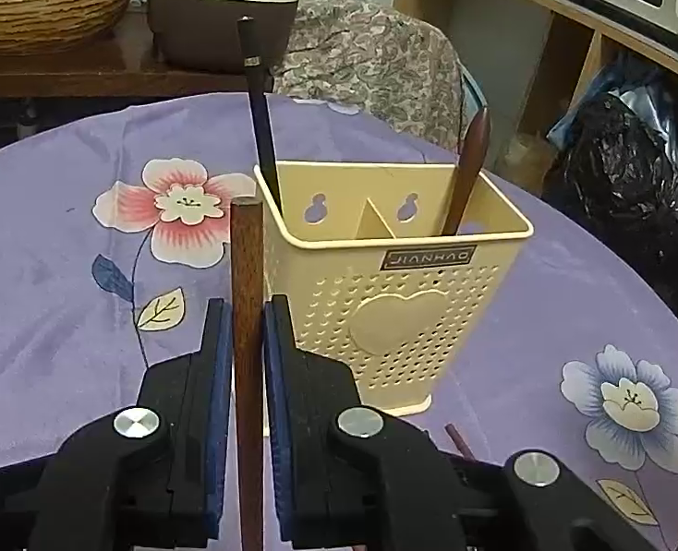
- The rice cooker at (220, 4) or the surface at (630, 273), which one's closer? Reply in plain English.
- The surface at (630, 273) is closer to the camera.
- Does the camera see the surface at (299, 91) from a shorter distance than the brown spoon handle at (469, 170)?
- nope
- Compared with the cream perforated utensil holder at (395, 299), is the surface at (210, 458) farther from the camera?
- nope
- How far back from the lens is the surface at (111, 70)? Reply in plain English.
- I'd say 717 mm.
